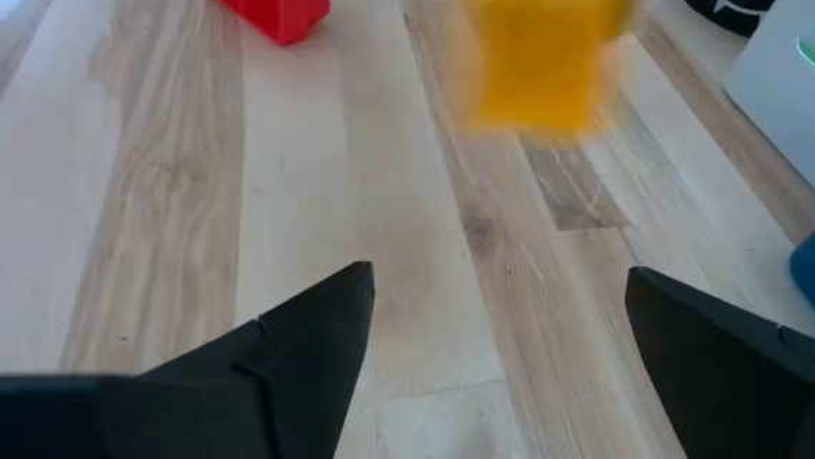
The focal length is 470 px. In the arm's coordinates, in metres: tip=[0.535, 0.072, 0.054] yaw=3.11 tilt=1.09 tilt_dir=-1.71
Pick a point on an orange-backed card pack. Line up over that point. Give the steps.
Orange-backed card pack: pixel (548, 0)
Where the gripper would land: (452, 382)
Error right in the image ≈ -0.003 m
Error up in the image ≈ 0.031 m
Image right, in the arm's axes = (cos(yaw), sin(yaw)) = (cos(3.11), sin(3.11)) = (-1.000, 0.032)
Image up, in the arm's axes = (-sin(yaw), cos(yaw)) = (-0.032, -1.000)
Move = error right × image right + error up × image up = -0.003 × (-1.000, 0.032) + 0.031 × (-0.032, -1.000) = (0.002, -0.031) m
Target = tip + move = (0.535, 0.072) + (0.002, -0.031) = (0.537, 0.041) m
Distance to move = √(0.002² + (-0.031)²) = 0.031 m
Lined up already (within 0.02 m)? 0.031 ≥ 0.02, so no
